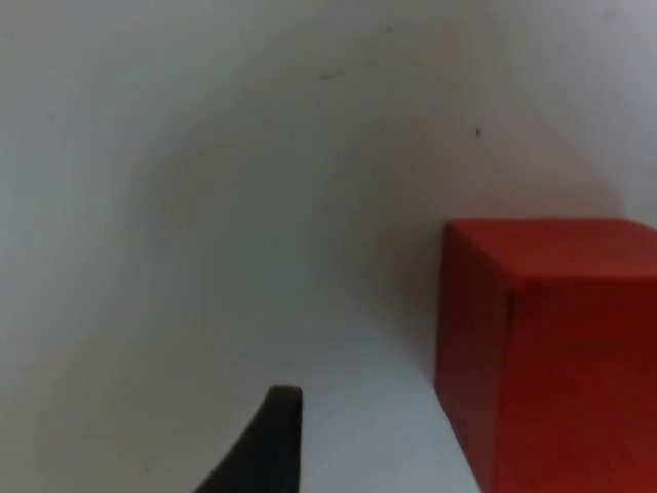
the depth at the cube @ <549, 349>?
Depth: 12.0 centimeters.
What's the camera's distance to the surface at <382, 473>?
It's about 18.4 centimeters away.
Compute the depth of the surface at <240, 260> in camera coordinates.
Approximately 16.6 centimeters.
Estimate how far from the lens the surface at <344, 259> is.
About 16.7 centimeters.
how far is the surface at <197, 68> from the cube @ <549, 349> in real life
I get 10.4 centimeters.
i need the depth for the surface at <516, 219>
I'd estimate 16.6 centimeters.
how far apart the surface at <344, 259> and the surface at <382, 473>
That's roughly 6.6 centimeters.
